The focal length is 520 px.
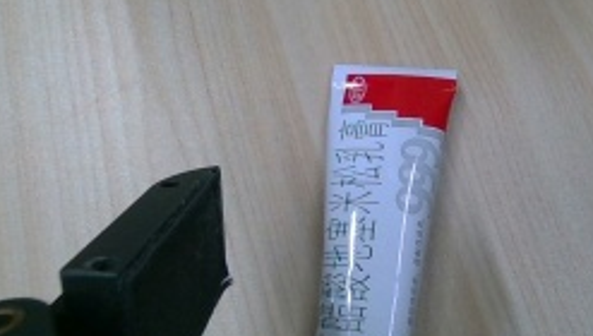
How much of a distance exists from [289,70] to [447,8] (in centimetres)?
5.1

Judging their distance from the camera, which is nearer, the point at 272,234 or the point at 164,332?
the point at 164,332

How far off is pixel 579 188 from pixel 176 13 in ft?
0.412

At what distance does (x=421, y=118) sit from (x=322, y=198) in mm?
33

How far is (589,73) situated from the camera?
141 mm

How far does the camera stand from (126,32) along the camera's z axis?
0.158m

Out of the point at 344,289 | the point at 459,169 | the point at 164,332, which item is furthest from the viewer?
the point at 459,169

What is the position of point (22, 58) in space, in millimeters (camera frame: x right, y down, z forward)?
(-78, -31, 159)

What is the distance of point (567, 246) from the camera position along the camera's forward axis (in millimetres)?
129

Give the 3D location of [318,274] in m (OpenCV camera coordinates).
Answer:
(0.006, 0.027, 0.133)

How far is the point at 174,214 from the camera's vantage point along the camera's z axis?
0.080 m

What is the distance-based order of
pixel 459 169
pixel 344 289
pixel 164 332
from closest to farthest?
pixel 164 332 → pixel 344 289 → pixel 459 169

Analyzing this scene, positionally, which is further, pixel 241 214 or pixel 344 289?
pixel 241 214

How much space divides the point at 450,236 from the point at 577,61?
65 millimetres

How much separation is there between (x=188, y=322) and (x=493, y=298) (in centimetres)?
8.0

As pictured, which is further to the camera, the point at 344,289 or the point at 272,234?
the point at 272,234

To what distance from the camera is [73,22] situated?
0.161 m

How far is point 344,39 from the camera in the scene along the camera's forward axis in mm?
151

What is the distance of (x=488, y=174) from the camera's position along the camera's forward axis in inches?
5.36

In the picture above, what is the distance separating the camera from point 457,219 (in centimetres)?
13.4

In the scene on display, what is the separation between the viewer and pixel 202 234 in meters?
0.087

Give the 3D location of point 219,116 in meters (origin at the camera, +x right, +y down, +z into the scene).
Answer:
(-0.021, -0.014, 0.148)

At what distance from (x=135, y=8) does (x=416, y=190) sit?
0.100 meters
